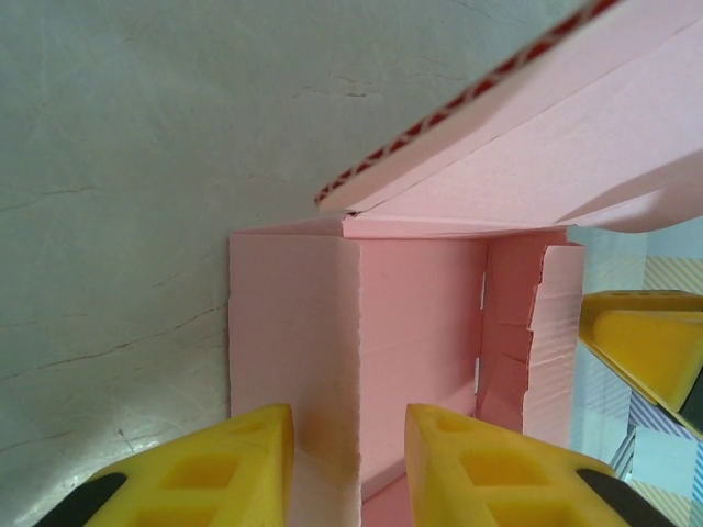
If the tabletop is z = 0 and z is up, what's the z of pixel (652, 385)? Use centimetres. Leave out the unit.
7.8

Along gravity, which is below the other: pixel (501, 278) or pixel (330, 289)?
pixel (501, 278)

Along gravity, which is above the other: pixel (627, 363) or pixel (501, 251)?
pixel (627, 363)

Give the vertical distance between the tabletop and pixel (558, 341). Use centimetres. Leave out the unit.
4.3

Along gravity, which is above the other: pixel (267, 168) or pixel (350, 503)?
pixel (350, 503)

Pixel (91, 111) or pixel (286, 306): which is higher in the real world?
pixel (286, 306)

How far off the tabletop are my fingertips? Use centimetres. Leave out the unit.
3.9

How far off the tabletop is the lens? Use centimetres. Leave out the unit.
9.8

